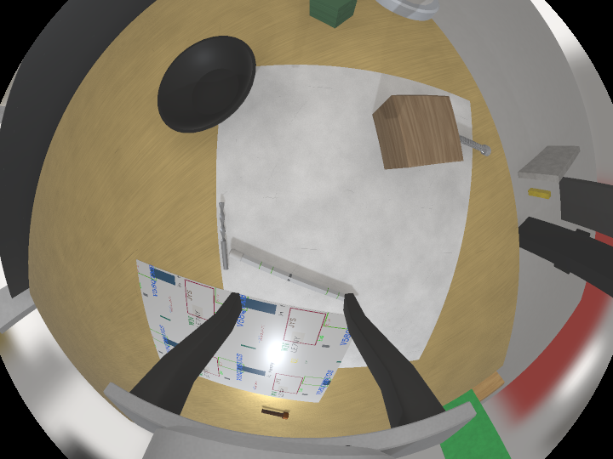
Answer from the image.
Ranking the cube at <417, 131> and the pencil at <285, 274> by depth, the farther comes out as the pencil.
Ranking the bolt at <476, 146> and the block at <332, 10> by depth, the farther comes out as the bolt.
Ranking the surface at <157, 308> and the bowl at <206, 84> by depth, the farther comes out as the surface at <157, 308>.
